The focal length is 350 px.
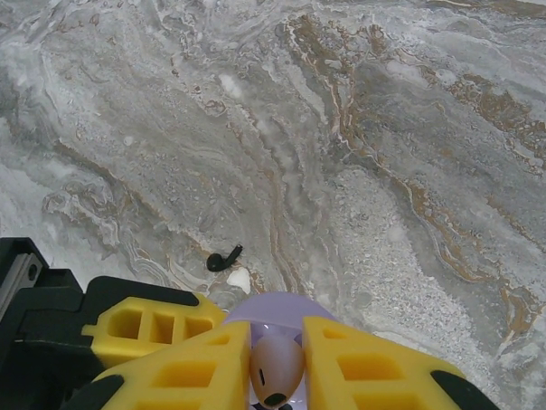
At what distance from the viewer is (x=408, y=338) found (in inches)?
9.79

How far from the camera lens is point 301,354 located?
0.292 ft

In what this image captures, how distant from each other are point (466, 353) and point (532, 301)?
0.056 m

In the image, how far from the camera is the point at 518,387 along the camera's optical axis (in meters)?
0.226

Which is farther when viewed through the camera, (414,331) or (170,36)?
(170,36)

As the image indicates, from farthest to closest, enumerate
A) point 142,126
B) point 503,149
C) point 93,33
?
point 93,33 → point 142,126 → point 503,149

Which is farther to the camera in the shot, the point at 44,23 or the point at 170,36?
the point at 44,23

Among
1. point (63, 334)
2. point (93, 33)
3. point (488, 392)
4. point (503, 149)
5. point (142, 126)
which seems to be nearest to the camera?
point (63, 334)

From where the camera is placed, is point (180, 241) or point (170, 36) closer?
point (180, 241)

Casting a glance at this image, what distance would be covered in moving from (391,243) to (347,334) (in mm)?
200

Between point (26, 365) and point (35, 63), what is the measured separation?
406mm

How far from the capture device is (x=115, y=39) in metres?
0.383

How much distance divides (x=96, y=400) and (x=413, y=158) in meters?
0.268

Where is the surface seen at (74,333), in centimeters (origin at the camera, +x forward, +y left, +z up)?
(12.1, 6.9, -4.4)

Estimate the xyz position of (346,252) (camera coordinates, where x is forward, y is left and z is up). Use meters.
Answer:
(0.272, -0.057, -0.037)

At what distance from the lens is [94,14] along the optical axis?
400 mm

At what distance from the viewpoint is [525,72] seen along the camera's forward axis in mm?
269

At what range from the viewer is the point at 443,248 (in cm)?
25.6

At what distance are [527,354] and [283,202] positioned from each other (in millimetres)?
197

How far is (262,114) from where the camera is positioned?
1.041ft

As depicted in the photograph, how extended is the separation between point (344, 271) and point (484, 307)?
97 millimetres

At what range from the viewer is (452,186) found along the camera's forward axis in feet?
0.867

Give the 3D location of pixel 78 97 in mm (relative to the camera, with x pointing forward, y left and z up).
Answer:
(377, 211, 116)
